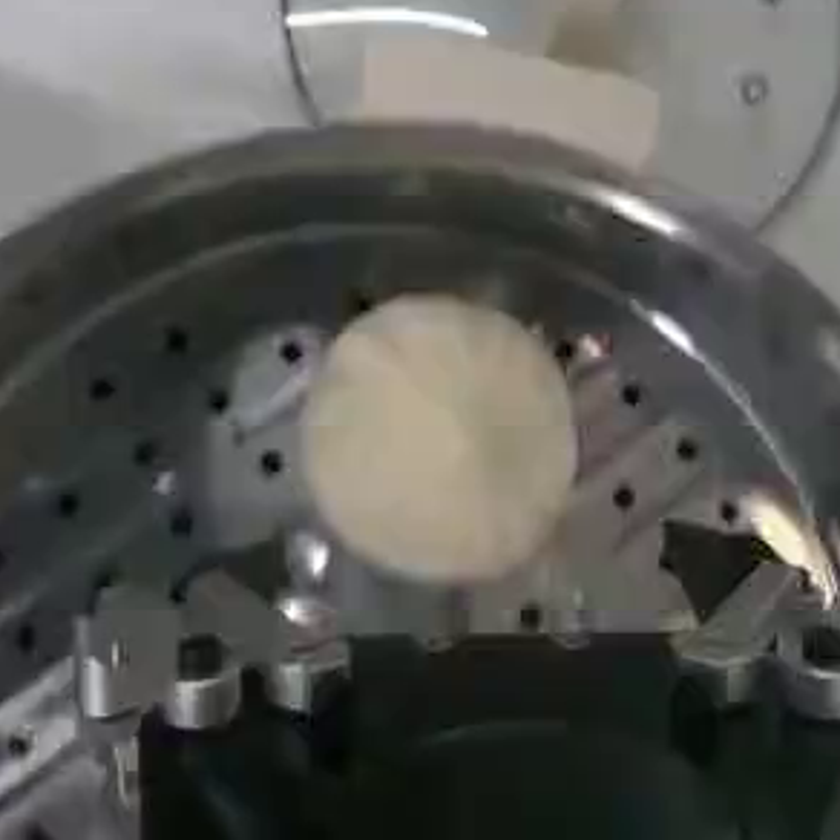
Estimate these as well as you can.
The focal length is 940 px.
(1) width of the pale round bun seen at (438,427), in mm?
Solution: approx. 67 mm
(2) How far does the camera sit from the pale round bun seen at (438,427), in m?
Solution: approx. 0.220 m
